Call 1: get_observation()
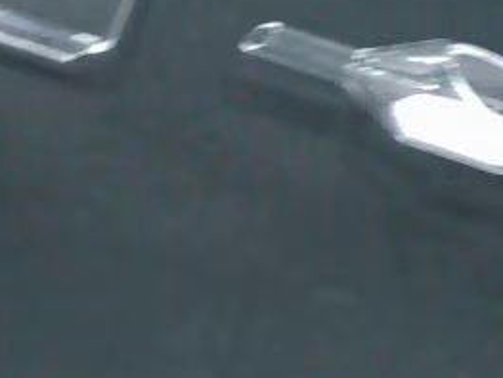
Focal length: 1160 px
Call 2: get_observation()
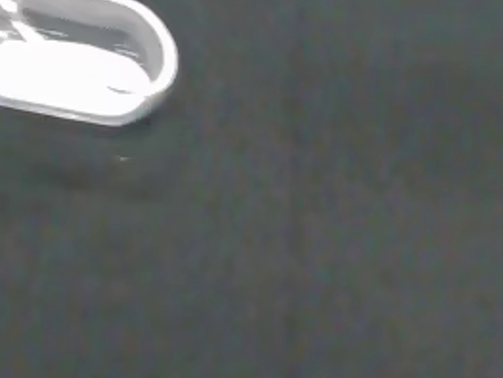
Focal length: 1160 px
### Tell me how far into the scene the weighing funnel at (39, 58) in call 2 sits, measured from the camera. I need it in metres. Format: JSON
{"answer_m": 0.316}

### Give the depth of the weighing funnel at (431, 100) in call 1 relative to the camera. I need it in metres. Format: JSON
{"answer_m": 0.395}

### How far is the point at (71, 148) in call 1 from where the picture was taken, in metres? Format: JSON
{"answer_m": 0.355}

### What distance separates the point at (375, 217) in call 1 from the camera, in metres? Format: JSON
{"answer_m": 0.364}

